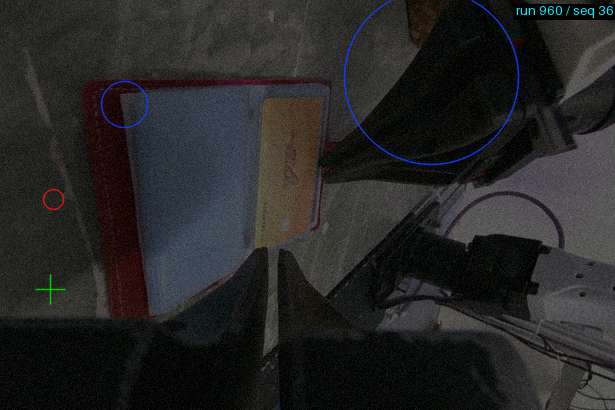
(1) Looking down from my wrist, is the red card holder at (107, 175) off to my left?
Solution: Yes.
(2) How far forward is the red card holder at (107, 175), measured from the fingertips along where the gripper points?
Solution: 1.9 centimeters.
